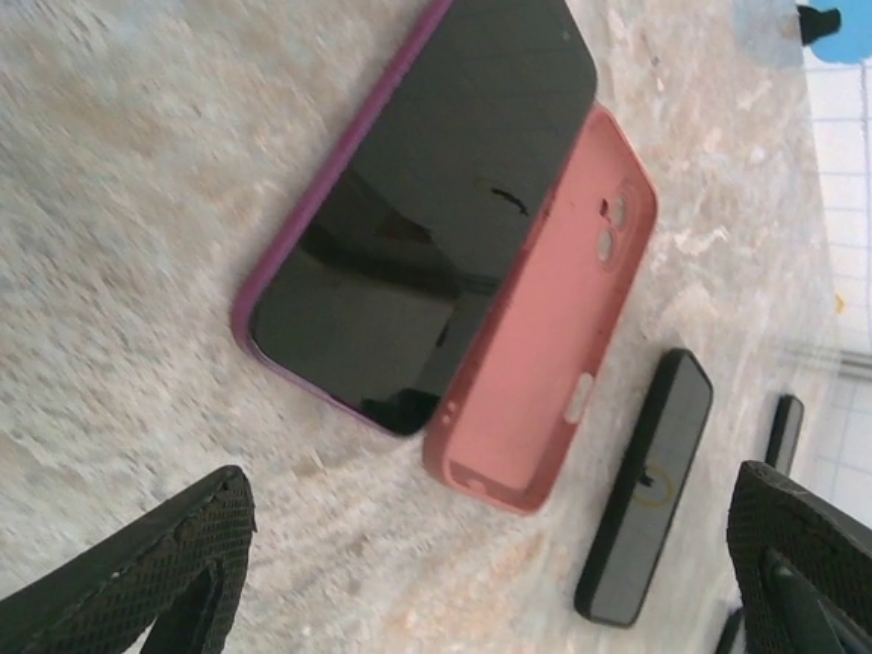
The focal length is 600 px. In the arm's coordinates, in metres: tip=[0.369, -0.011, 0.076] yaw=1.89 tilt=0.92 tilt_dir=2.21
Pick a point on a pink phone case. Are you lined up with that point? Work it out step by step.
Pink phone case: at (503, 427)
Spot straight below the gripper: (253, 392)
Error right in the picture ≈ 0.090 m
Error up in the picture ≈ -0.042 m
Picture right, in the arm's axes = (cos(yaw), sin(yaw)) = (cos(1.89), sin(1.89)) = (-0.314, 0.949)
Picture up, in the arm's axes = (-sin(yaw), cos(yaw)) = (-0.949, -0.314)
Move = error right · picture right + error up · picture up = 0.090 · (-0.314, 0.949) + (-0.042) · (-0.949, -0.314) = (0.012, 0.099) m
Goal = tip + move = (0.369, -0.011) + (0.012, 0.099) = (0.381, 0.088) m
Distance to move = √(0.012² + 0.099²) = 0.100 m
Lined up (within 0.02 m)? 0.100 ≥ 0.02, so no
